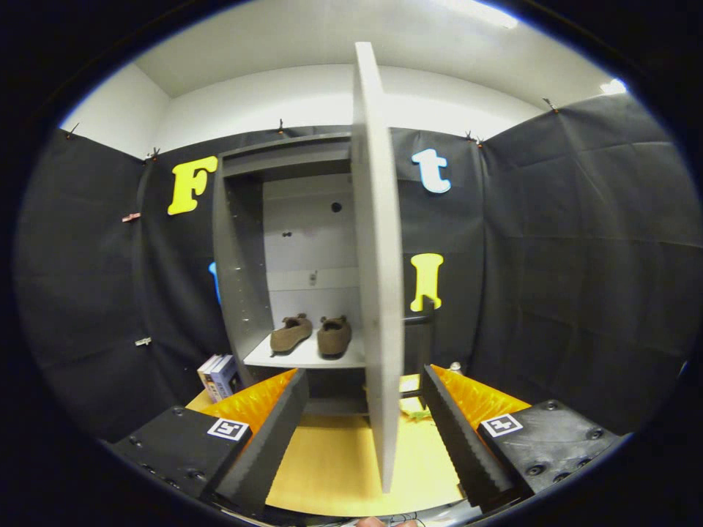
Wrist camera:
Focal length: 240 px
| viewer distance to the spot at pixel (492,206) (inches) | 40.1 |
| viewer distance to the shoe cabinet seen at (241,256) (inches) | 24.5 |
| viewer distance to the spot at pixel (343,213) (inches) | 31.2 |
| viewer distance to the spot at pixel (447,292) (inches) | 41.9 |
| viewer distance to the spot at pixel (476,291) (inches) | 42.5 |
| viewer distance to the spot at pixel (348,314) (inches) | 32.2 |
